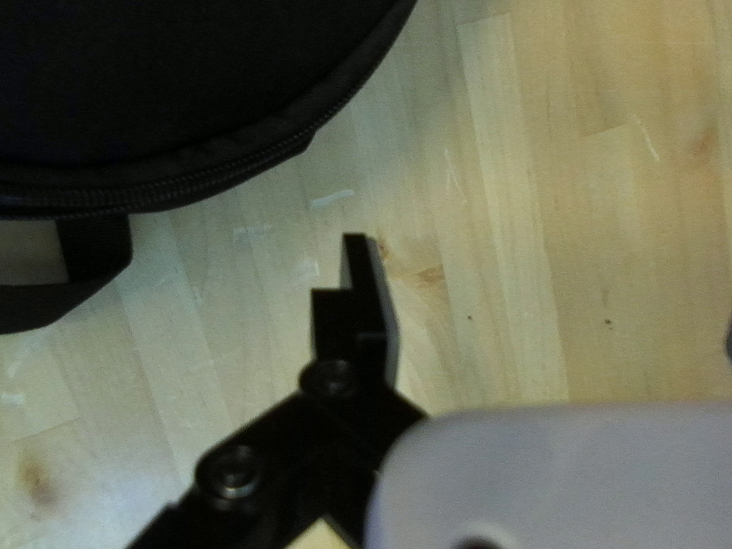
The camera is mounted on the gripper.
the point at (51, 151) z distance from camera: 0.158 m
depth of the point at (566, 496): 0.072 m
viewer distance to the point at (348, 356): 0.112 m
the point at (620, 8)–the point at (566, 496) distance: 0.304 m
